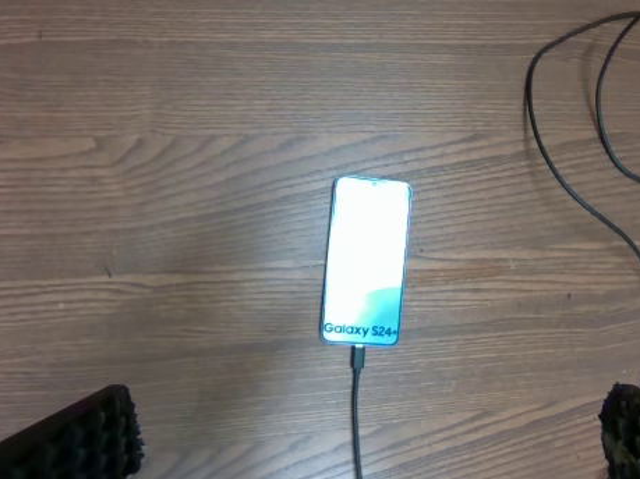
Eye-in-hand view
Prompt: Do you know how far the fingertips are from the phone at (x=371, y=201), in mm?
Response: 351 millimeters

